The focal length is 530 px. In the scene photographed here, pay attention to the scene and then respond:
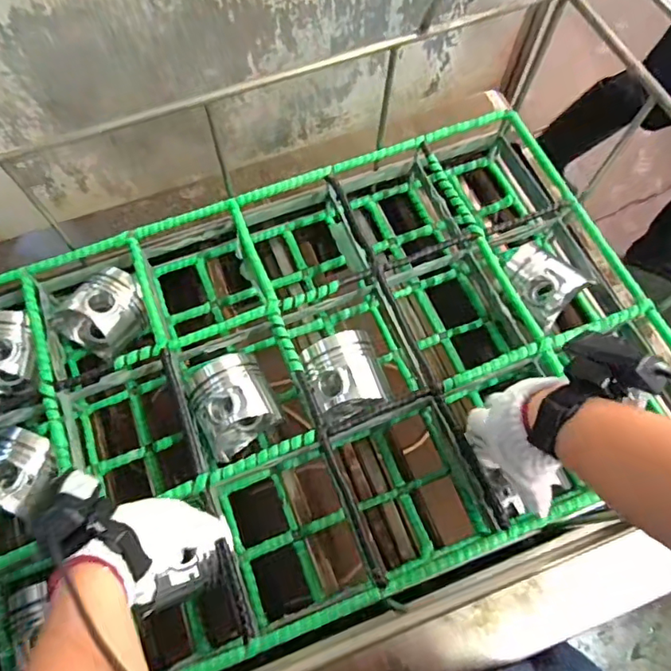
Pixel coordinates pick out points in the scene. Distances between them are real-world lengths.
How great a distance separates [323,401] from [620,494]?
0.31 meters

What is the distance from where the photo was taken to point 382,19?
1175mm

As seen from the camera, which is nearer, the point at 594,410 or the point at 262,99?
the point at 594,410

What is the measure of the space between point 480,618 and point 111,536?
37.0cm

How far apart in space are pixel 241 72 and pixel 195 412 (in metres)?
0.87

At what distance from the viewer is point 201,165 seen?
1288 millimetres

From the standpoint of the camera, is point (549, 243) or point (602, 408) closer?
point (602, 408)

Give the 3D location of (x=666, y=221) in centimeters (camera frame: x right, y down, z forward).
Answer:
(82.2, -28.5, 135.1)

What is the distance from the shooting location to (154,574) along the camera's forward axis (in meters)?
0.48

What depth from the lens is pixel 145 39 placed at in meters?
1.01

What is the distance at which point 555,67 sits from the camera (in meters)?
1.37

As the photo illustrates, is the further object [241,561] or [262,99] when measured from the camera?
[262,99]

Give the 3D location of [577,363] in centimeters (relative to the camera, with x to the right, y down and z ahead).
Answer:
(18.6, 2.1, 41.8)

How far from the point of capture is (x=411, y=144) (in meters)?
0.69

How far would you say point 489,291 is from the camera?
664mm

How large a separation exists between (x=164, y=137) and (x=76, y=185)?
0.790ft

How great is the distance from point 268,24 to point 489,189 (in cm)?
60.7

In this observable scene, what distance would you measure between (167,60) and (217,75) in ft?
0.36

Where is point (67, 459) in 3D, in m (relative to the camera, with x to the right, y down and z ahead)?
(-0.277, 0.128, 0.536)

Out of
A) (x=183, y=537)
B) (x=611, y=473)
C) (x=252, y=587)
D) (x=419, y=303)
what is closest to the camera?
(x=611, y=473)

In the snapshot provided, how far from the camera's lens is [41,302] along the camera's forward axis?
63.3 cm

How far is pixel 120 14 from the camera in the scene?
944mm

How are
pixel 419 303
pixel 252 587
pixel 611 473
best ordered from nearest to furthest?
pixel 611 473, pixel 252 587, pixel 419 303
